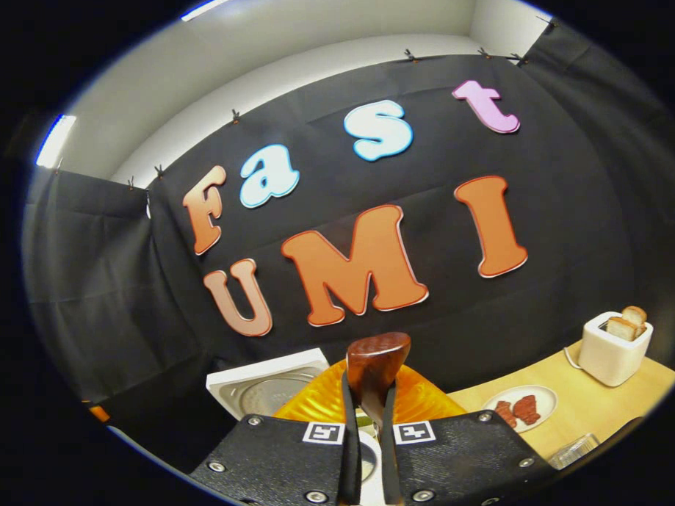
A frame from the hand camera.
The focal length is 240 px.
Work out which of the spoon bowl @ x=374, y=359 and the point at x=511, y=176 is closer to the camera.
It's the spoon bowl @ x=374, y=359.
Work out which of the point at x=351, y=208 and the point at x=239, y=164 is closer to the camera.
It's the point at x=351, y=208.
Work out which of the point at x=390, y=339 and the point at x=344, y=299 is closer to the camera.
It's the point at x=390, y=339.
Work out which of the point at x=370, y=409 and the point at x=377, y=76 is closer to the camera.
It's the point at x=370, y=409.
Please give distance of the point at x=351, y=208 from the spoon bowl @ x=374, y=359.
Best guess: 22.6 inches.
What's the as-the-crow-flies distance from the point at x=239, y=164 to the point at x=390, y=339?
It comes to 34.0 inches.
